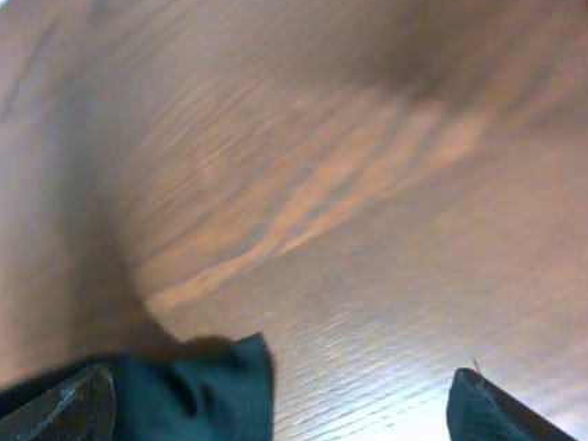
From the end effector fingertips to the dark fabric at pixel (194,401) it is 241 mm.
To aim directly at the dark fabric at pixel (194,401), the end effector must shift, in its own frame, down.
